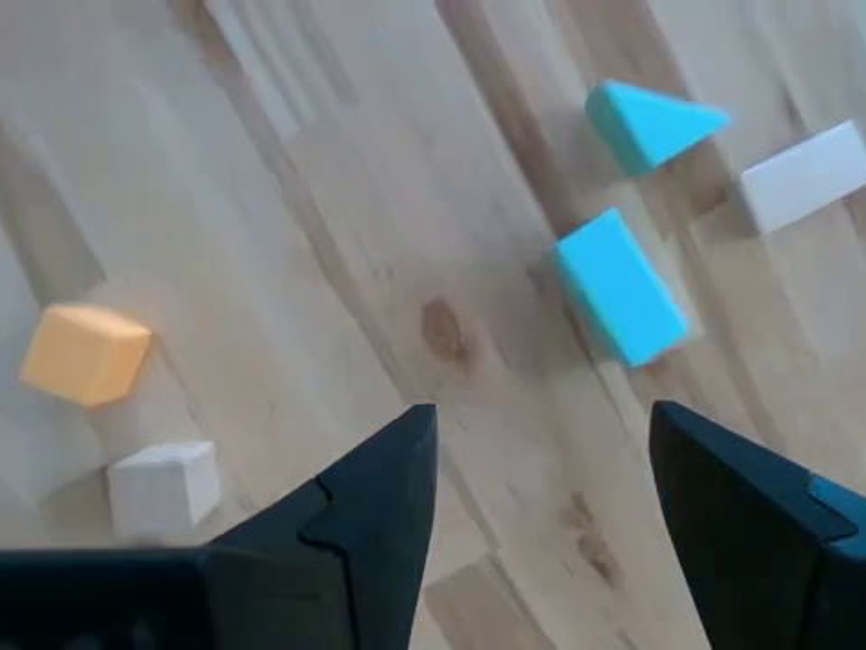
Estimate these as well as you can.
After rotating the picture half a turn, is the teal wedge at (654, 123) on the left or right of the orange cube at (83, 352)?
left
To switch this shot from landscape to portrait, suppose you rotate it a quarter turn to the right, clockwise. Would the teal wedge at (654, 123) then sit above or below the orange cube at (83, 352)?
below
